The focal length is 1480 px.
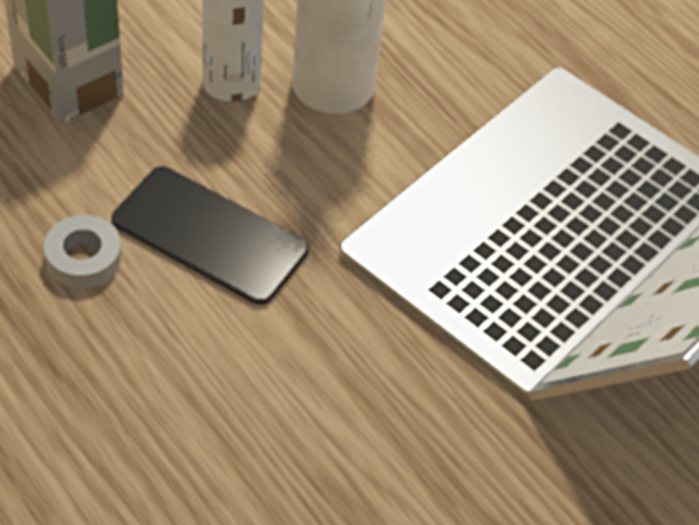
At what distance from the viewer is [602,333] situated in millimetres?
1163

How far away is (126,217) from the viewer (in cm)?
123.2

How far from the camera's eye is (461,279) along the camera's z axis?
3.983 feet

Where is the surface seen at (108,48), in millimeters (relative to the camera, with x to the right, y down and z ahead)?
(-208, -184, 1269)

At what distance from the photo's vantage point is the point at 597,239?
125.0 centimetres

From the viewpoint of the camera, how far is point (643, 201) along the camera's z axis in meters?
1.28

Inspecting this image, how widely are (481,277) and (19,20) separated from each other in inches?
17.82

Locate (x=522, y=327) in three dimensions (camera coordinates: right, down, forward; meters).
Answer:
(0.137, 0.051, 1.190)

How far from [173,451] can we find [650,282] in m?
0.41

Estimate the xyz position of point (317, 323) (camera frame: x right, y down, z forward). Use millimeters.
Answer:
(-26, 49, 1192)

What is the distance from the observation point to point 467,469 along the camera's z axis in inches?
44.21

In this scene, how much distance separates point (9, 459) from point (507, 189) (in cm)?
47.7

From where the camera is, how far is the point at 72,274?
1180mm

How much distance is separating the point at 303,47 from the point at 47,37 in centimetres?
22.1

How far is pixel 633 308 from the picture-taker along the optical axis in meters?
1.17

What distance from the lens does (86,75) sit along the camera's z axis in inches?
50.22
